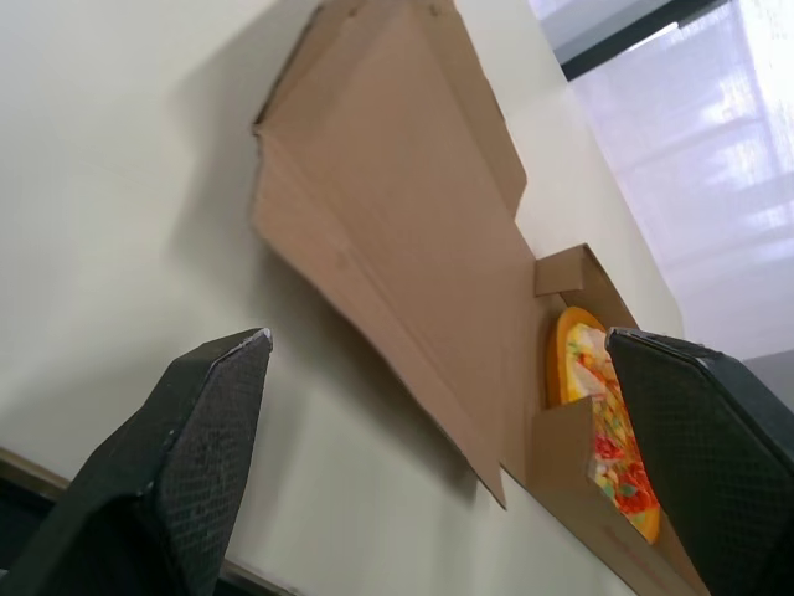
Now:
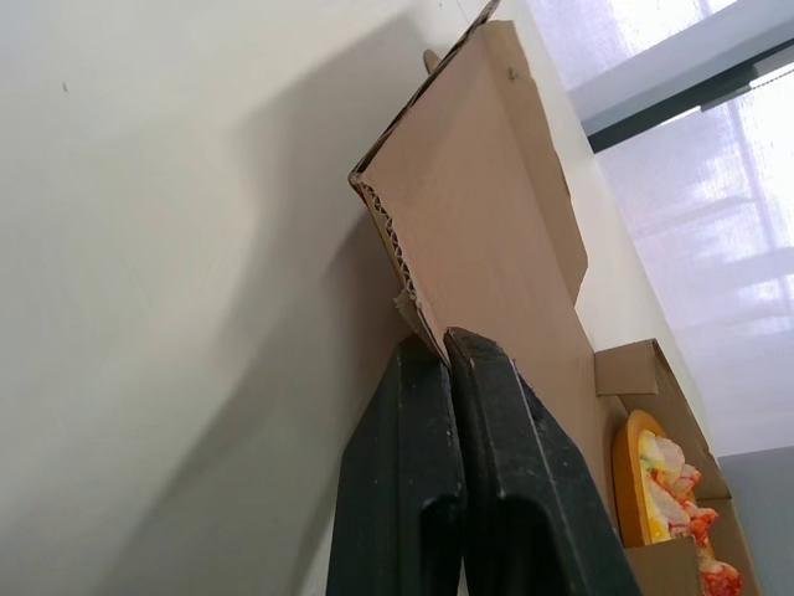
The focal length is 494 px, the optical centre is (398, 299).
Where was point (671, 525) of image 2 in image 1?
[591, 395]
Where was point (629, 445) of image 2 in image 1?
[558, 334]
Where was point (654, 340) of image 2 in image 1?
[585, 245]
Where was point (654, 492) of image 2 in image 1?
[577, 371]
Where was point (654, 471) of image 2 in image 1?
[581, 355]
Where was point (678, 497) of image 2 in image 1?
[600, 377]
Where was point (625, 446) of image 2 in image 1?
[555, 335]
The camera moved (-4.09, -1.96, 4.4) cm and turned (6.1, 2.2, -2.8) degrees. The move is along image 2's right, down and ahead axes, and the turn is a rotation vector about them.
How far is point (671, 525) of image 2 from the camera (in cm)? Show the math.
Match in image 1: (591, 395)
Lens distortion: small
With the camera's turn undone = (591, 395) rotated by (-6.1, -2.2, 2.8) degrees = (568, 458)
Disparity in x = 568 - 671 = -103 px
Pixels from centre = 568 - 398 = 170 px
Depth = (focal length * move right - pixels from centre * move ahead) / disparity = (494 * (-4.09) - 170 * 4.4) / (-103) = (-2020.46 - 748) / (-103) = -2768.46 / (-103) = 26.9 cm
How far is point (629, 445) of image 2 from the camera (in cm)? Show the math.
Match in image 1: (558, 334)
Lens distortion: small
With the camera's turn undone = (558, 334) rotated by (-6.1, -2.2, 2.8) degrees = (536, 394)
Disparity in x = 536 - 629 = -93 px
Pixels from centre = 536 - 398 = 138 px
Depth = (focal length * move right - pixels from centre * move ahead) / disparity = (494 * (-4.09) - 138 * 4.4) / (-93) = (-2020.46 - 607.2) / (-93) = -2627.66 / (-93) = 28.3 cm
